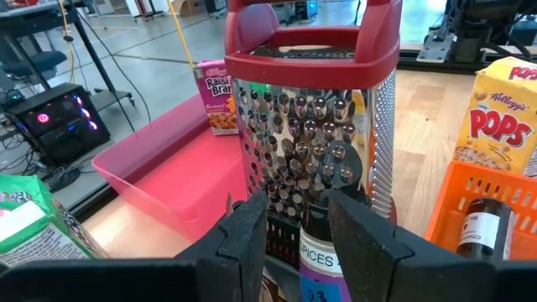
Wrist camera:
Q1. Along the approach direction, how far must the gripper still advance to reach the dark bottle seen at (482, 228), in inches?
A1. 3.5

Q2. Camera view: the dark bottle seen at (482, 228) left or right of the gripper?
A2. right

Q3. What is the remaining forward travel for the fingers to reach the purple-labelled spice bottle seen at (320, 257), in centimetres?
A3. 4.0

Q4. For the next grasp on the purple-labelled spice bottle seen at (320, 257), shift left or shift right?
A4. right

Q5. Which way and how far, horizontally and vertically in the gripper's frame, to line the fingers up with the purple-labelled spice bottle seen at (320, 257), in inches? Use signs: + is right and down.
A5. 0.8, 2.5

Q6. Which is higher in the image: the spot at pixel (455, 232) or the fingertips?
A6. the fingertips

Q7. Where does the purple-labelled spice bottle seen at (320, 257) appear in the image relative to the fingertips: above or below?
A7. below

